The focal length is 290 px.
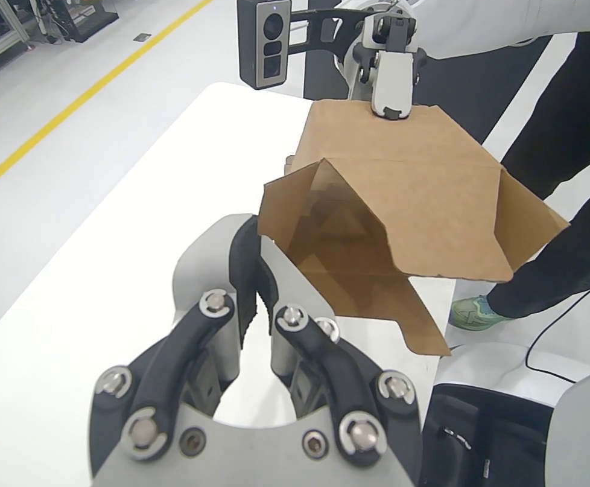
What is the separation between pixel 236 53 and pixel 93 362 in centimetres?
220.7

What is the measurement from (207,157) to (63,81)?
219.8cm

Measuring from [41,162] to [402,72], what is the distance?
77.58 inches

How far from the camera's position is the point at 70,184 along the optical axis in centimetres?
133.4

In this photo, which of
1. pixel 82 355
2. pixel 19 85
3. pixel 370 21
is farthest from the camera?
pixel 19 85

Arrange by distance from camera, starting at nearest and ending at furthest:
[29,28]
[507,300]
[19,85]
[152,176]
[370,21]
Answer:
[370,21], [152,176], [507,300], [19,85], [29,28]

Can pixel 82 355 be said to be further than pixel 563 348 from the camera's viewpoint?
No

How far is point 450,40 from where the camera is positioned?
302 mm

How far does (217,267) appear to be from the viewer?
0.300 feet

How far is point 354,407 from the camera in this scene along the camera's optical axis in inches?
2.63

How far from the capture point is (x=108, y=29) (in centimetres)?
217.9

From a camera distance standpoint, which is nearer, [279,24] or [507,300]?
[279,24]

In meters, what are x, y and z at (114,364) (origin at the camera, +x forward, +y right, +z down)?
(0.359, -0.245, 0.166)

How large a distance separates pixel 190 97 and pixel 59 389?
1788mm

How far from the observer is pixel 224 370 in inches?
3.58

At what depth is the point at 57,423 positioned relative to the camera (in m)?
0.32

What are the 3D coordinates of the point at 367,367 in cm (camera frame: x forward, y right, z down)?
(8.2, 2.0, 3.4)

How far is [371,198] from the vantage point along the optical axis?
0.403 feet

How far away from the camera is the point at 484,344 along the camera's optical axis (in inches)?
29.70

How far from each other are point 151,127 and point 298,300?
181.6 cm

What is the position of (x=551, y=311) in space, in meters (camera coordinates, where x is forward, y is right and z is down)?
(1.121, 0.931, 0.247)

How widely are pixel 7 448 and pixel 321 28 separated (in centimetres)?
60.6

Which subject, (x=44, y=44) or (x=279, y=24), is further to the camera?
(x=44, y=44)
